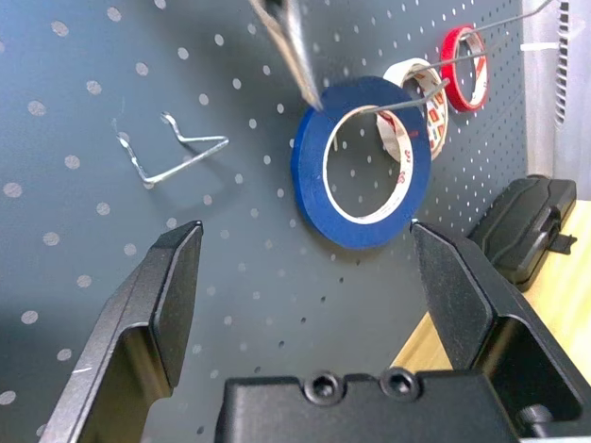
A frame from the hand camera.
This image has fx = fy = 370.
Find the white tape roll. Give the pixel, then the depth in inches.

column 436, row 123, 14.7 inches

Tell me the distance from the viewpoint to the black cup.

can't see any black cup

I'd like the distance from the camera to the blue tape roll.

12.3 inches

